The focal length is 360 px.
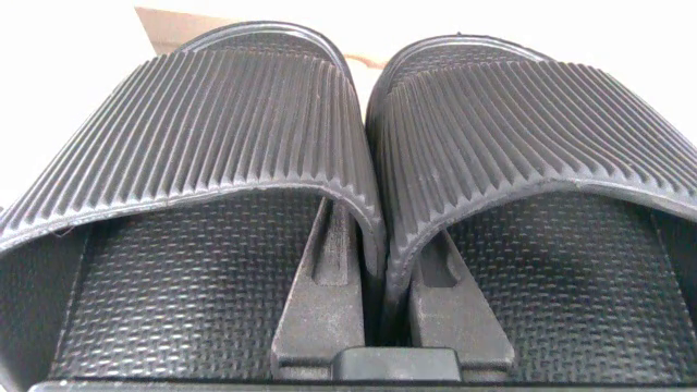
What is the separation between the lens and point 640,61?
17.98 inches

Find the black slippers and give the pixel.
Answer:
[261, 152]
